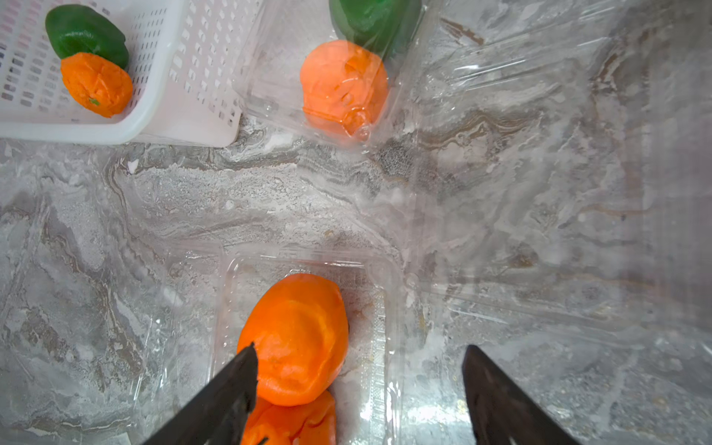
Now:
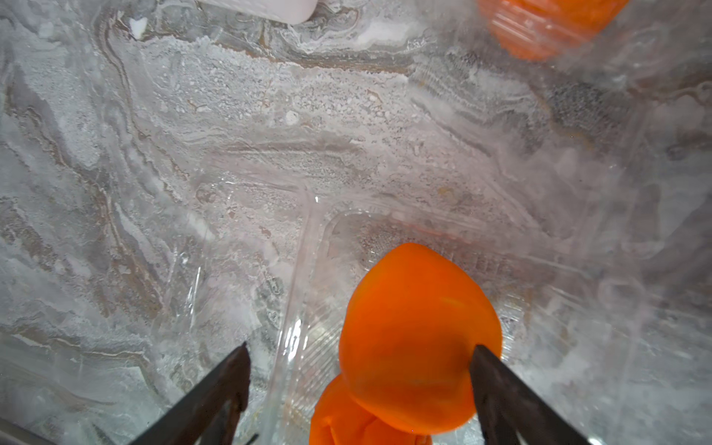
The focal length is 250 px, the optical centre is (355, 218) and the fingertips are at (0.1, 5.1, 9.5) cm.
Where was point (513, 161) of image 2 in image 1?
[365, 203]
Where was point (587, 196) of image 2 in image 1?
[413, 216]
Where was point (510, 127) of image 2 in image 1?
[360, 182]
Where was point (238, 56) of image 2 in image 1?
[194, 172]
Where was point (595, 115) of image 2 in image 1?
[405, 164]
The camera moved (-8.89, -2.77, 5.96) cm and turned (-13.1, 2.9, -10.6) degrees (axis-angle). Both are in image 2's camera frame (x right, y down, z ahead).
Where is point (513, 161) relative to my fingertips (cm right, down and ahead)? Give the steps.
Match in image 1: (365, 203)
Lens distortion: small
Corrected for the turn = (365, 203) rotated by (13.1, -2.9, 10.6) degrees = (361, 145)
Disparity in x = 361 - 513 = -152 px
Pixels from centre = 361 - 355 = 6 px
Depth = (focal length · move right - pixels from centre · move ahead) / disparity = (250 · (-8.89) - 6 · 5.96) / (-152) = (-2222.5 - 35.76) / (-152) = -2258.26 / (-152) = 14.9 cm
Right of the camera ≈ 9.4 cm
Down from the camera ≈ -3.2 cm
Offset = (right, down, depth) - fingertips = (9.4, -3.2, 14.9) - (0.1, 5.1, 9.5) = (9.3, -8.3, 5.4) cm
If I closed now, would that point be between the fingertips? no
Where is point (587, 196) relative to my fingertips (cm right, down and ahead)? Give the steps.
Match in image 1: (413, 216)
Lens distortion: small
Corrected for the turn = (413, 216) rotated by (13.1, -2.9, 10.6) degrees = (406, 168)
Disparity in x = 406 - 587 = -181 px
Pixels from centre = 406 - 355 = 51 px
Depth = (focal length · move right - pixels from centre · move ahead) / disparity = (250 · (-8.89) - 51 · 5.96) / (-181) = (-2222.5 - 303.96) / (-181) = -2526.46 / (-181) = 14.0 cm
Right of the camera = (x - centre x) · depth / focal length = (587 - 355) · 14.0 / 250 = 13.0 cm
Down from the camera = (y - centre y) · depth / focal length = (196 - 218) · 14.0 / 250 = -1.2 cm
Offset = (right, down, depth) - fingertips = (13.0, -1.2, 14.0) - (0.1, 5.1, 9.5) = (12.9, -6.3, 4.5) cm
If I closed now, would that point be between the fingertips? no
